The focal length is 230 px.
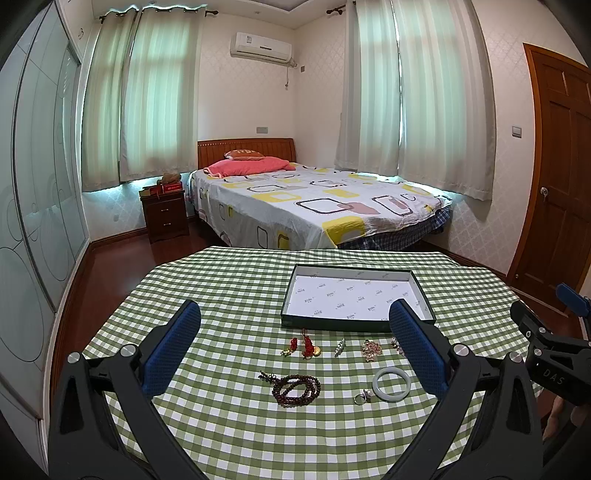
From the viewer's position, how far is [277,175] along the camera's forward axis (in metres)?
2.073

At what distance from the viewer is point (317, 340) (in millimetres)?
411

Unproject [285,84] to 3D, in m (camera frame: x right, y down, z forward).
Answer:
(-0.149, -2.168, 2.674)

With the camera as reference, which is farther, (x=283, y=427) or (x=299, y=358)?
(x=299, y=358)

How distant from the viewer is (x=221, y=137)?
8.071ft

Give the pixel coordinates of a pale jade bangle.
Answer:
(391,383)

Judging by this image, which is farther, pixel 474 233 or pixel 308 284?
pixel 474 233

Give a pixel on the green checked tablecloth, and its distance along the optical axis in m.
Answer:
(221,295), 0.536 m

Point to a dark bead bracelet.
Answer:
(295, 385)

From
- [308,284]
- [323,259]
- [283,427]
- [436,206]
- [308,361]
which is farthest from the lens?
[436,206]

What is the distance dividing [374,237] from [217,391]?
0.888 m

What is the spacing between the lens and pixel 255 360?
36.2 centimetres

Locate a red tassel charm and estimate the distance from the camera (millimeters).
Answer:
(307, 345), 390 millimeters

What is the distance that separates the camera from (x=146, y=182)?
6.729 ft

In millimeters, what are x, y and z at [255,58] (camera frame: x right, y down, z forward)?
(-535, -2356, 2258)

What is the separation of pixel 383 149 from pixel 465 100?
94.0 centimetres

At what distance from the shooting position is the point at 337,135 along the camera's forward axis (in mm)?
2447

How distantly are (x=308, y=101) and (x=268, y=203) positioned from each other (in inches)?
90.46

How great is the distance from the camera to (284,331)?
435 mm

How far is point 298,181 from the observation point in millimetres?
1759

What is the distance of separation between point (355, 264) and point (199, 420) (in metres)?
0.576
